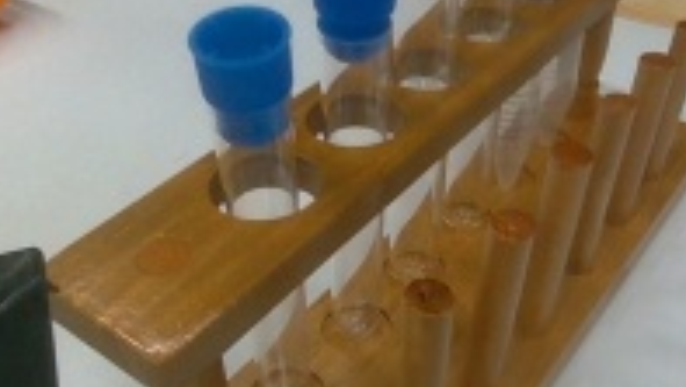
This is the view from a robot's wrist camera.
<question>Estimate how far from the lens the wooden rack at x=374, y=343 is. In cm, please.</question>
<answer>~20.8 cm</answer>
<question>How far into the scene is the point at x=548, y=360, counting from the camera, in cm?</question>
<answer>~20.1 cm</answer>
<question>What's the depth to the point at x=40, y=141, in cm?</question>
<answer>~32.2 cm</answer>
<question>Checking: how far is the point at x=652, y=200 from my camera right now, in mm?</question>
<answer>~257 mm</answer>
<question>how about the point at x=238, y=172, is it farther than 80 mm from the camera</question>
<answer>yes</answer>
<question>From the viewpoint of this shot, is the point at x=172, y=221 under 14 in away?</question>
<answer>yes</answer>
